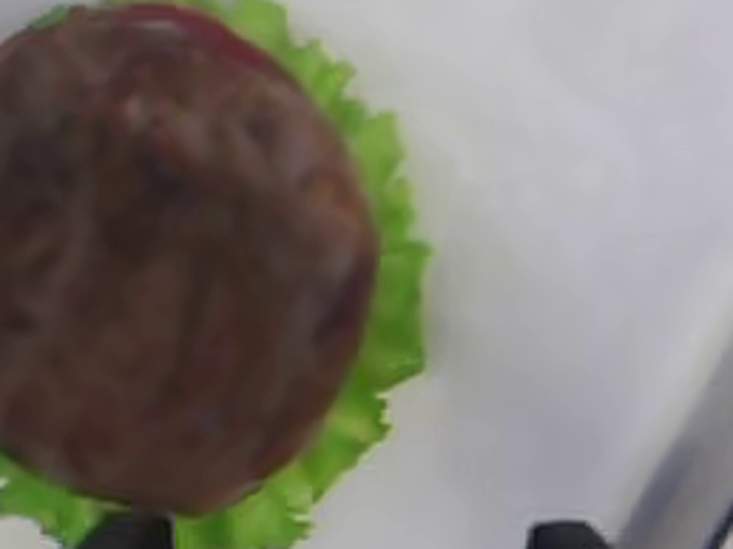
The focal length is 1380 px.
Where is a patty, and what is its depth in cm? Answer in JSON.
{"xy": [151, 277], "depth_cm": 26.8}
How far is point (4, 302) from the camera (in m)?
0.277
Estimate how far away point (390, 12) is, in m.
0.283
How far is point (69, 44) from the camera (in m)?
0.268
